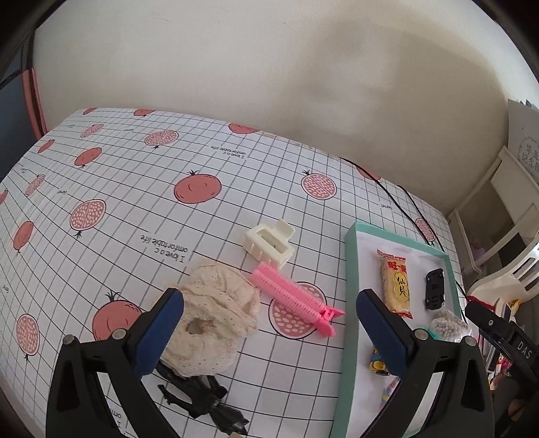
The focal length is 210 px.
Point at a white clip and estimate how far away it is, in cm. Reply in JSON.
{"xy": [270, 244], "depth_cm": 22.1}
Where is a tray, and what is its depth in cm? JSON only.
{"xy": [350, 270], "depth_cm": 24.1}
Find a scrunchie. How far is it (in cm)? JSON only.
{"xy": [216, 317], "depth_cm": 15.6}
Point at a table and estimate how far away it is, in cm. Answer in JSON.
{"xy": [135, 189], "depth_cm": 26.5}
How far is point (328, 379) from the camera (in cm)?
17.4
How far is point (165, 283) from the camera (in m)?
0.202
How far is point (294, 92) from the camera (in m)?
0.394
